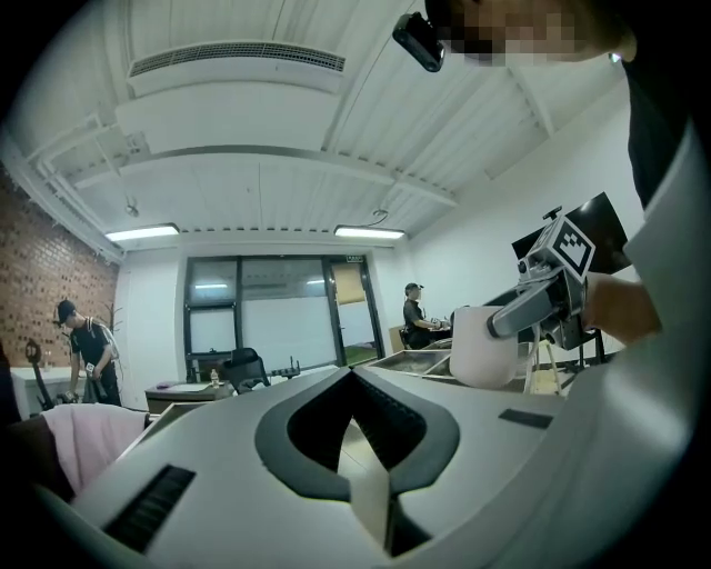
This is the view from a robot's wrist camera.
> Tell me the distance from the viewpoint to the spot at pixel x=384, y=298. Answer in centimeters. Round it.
Estimated at 345 centimeters.
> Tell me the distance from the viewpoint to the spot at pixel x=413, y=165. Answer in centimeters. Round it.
Estimated at 172 centimeters.
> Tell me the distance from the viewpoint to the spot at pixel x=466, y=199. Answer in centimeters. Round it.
Estimated at 237 centimeters.
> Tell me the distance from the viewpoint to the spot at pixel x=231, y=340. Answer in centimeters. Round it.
Estimated at 230 centimeters.
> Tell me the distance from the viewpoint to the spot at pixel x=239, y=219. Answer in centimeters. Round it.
Estimated at 220 centimeters.
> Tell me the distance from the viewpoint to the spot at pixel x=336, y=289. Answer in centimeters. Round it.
Estimated at 333 centimeters.
